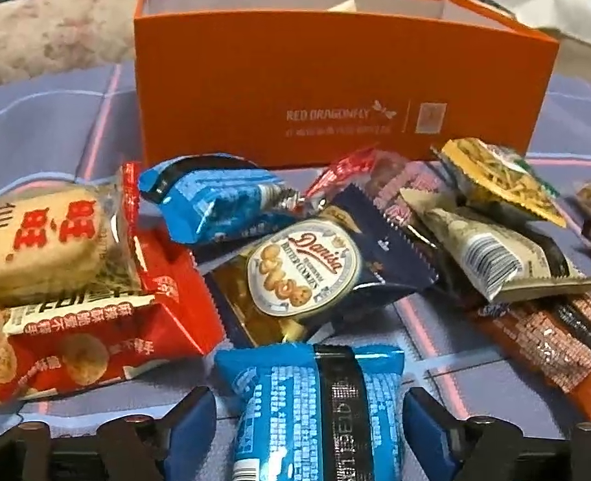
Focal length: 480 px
> Which is closer: the spot at pixel (34, 1), the spot at pixel (24, 318)?
The spot at pixel (24, 318).
> Depth reading at the spot at pixel (442, 104) (mm)?
Around 306 mm.
> Given 300 mm, is the spot at pixel (283, 366) nearer the camera than that?
Yes.
> Quick one: the spot at pixel (538, 241) nearer the lens than the spot at pixel (252, 369)?
No.
> What distance separates the spot at pixel (496, 290) from the camera (mm)?
Around 179 mm.
